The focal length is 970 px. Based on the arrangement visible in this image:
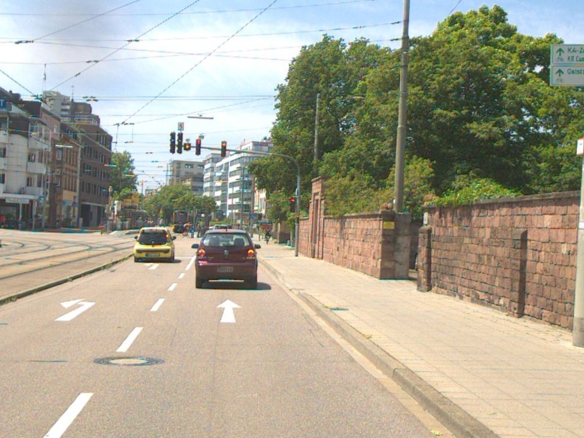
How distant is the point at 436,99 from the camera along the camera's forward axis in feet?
166

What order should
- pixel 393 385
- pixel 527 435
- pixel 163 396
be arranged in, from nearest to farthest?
pixel 527 435
pixel 163 396
pixel 393 385

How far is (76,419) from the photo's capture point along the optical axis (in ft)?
24.0

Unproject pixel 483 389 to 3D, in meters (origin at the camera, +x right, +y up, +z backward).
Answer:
(1.68, -1.43, -8.57)

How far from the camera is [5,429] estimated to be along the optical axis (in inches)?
277

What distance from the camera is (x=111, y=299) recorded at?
20.0m

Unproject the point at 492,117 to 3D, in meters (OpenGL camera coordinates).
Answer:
(10.42, 5.02, -50.86)

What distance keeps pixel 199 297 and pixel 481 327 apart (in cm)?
793

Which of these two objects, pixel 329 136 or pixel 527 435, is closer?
pixel 527 435

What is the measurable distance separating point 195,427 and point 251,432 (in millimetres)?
454

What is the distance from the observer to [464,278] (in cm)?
2062

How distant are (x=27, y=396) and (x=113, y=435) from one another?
67.6 inches

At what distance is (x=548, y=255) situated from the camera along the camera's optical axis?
15442mm

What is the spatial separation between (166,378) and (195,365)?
1.02m

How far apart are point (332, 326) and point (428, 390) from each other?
21.5ft

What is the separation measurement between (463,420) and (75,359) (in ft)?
16.8

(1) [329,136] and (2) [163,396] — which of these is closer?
(2) [163,396]

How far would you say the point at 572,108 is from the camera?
52.0 m

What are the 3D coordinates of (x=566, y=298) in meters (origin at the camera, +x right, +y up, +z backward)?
(4.08, -1.13, -14.56)

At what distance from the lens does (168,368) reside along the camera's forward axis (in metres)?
10.3

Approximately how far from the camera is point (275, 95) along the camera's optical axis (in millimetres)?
69411

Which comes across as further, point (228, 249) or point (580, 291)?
point (228, 249)

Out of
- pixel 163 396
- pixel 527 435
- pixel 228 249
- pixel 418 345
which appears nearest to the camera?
pixel 527 435
